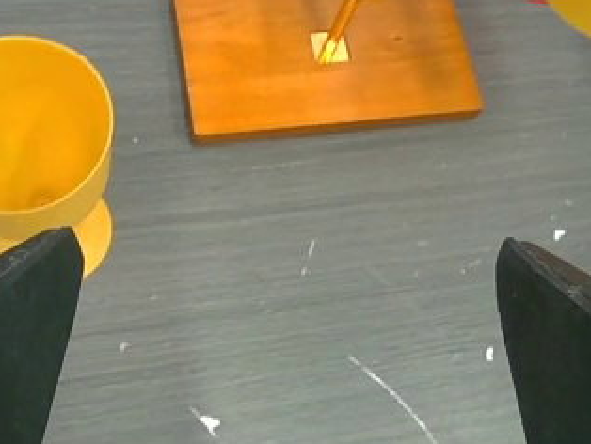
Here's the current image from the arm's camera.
Prompt: How far is the point at (40, 23) to the point at (76, 78)? Measure in millimeters. Tell me briefly.
Response: About 198mm, straight-line.

Prompt: What's the range from the camera to the point at (170, 93)? Measure in millimeters. Tell me briefly.
Response: About 510mm.

Prompt: Estimate depth: the point at (467, 426). Measure in millimeters. Tell me briefly.
Response: Approximately 482mm.

Prompt: Any idea how far the point at (420, 394) is from the point at (170, 93)? Measure in millimeters. Tell me briefly.
Response: Best guess: 262mm.

